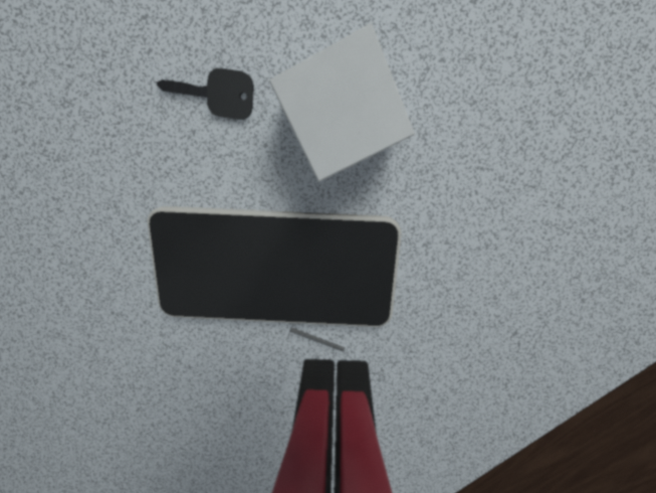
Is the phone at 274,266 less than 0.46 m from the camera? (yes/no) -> yes
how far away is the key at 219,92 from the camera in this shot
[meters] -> Approximately 0.177 m.
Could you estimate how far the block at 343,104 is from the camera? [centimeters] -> The block at 343,104 sits about 13.7 cm away.
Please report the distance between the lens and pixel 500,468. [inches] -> 20.5 in, roughly.
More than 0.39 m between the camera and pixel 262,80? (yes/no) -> no
